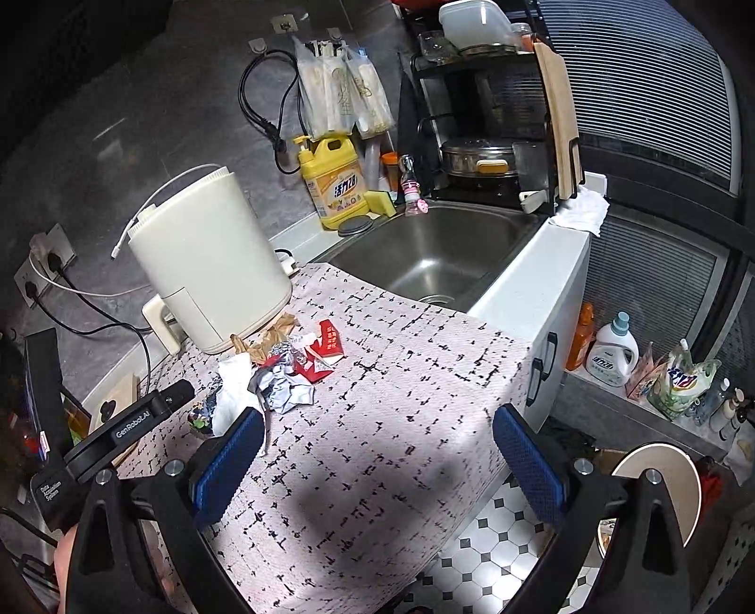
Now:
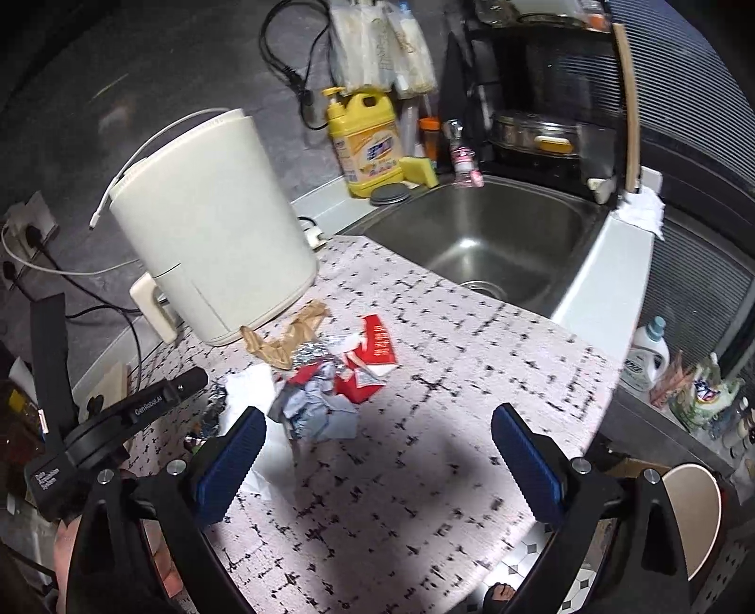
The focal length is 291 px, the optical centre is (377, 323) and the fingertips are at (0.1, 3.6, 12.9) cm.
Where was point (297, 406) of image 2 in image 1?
[267, 382]
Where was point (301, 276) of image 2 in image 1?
[278, 296]
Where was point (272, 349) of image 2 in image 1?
[254, 350]
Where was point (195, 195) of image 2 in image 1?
[194, 236]
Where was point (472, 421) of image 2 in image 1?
[394, 391]
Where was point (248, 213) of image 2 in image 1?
[235, 250]
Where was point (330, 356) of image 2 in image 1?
[293, 350]
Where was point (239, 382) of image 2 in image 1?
[228, 367]
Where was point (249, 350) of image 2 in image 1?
[237, 352]
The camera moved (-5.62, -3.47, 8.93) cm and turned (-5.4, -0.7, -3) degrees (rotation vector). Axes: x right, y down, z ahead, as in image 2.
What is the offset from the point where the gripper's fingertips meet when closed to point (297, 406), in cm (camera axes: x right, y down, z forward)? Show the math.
In image 1: (267, 382)
Lens distortion: small
With the camera's turn undone = (267, 382) rotated by (5.4, 0.7, 3) degrees = (270, 348)
Shift in y = 348 - 406 = -58 px
Pixels from centre = 348 - 323 = 25 px
Depth = (focal length * move down - pixels from centre * move ahead) / shift = (291 * (-3.47) - 25 * 8.93) / (-58) = (-1009.77 - 223.25) / (-58) = -1233.02 / (-58) = 21.3 cm
Right of the camera ~ -6.2 cm
Down from the camera ~ 6.4 cm
Offset = (right, down, depth) - fingertips = (-6.2, 6.4, 21.3) - (0.1, 3.6, 12.9) = (-6.3, 2.8, 8.4) cm
Between the fingers? no
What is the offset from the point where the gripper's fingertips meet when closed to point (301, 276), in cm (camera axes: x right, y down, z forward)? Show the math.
In image 1: (278, 296)
Lens distortion: too large to triangulate
Depth ~ 35.9 cm
Right of the camera ~ -9.7 cm
Down from the camera ~ -6.1 cm
Offset = (right, down, depth) - fingertips = (-9.7, -6.1, 35.9) - (0.1, 3.6, 12.9) = (-9.8, -9.7, 23.0) cm
Between the fingers? no
